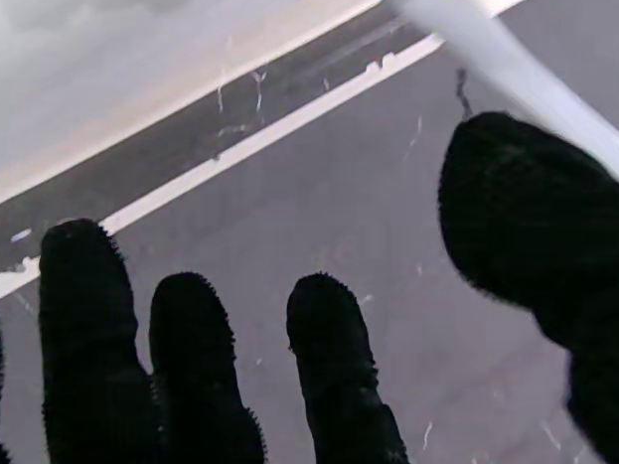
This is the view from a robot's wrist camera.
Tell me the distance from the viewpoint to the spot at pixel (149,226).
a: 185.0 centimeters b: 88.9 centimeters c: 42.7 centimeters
c
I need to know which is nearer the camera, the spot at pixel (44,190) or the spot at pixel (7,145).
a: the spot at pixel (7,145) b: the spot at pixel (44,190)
a
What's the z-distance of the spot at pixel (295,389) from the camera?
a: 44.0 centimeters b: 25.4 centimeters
a
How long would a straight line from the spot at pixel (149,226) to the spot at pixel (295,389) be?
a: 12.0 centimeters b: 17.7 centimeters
b
